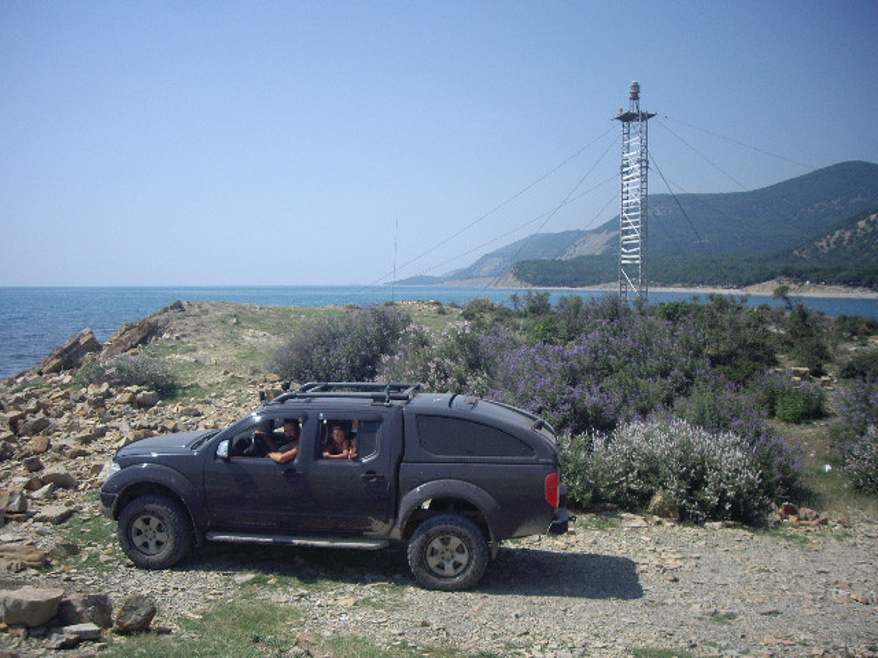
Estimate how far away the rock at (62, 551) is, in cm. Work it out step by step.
Endpoints: (48, 554), (77, 545)
Actual span ≈ 33.1 cm
Span in the image = √((77 - 48)² + (554 - 545)²) = 30 px
Focal length ≈ 680 px
Depth = focal length × actual span / span in the image = 680 × 33.1 / 30 = 750.3 cm
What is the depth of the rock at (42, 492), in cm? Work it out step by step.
Endpoints: (32, 499), (54, 486)
Actual span ≈ 37.1 cm
Span in the image = √((54 - 32)² + (499 - 486)²) = 26 px
Depth = focal length × actual span / span in the image = 680 × 37.1 / 26 = 970.3 cm
